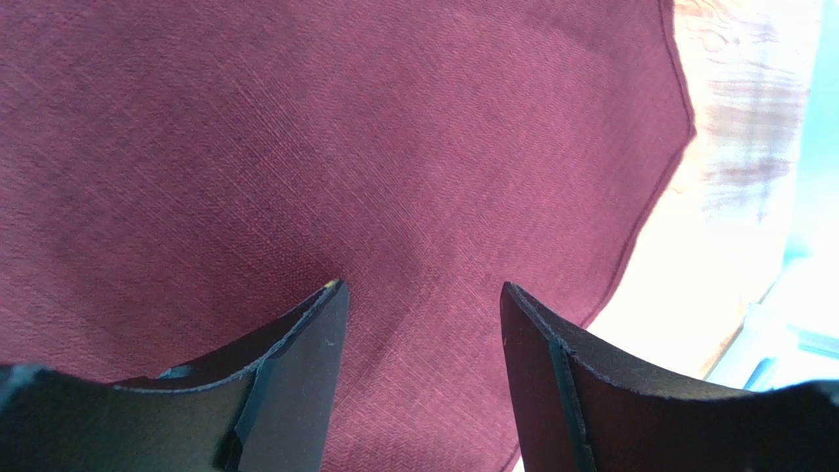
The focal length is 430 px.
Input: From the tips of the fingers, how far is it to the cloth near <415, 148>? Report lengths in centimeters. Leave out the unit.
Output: 5.7
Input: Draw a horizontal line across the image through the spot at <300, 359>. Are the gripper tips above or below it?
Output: above
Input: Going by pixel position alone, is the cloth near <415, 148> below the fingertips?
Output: no
